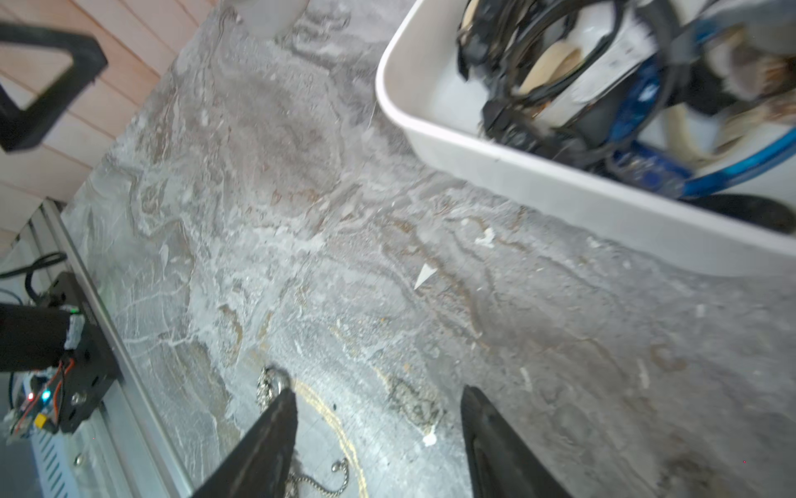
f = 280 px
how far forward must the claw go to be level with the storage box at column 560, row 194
about 2.8in

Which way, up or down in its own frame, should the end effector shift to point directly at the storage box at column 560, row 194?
up

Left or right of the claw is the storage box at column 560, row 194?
right

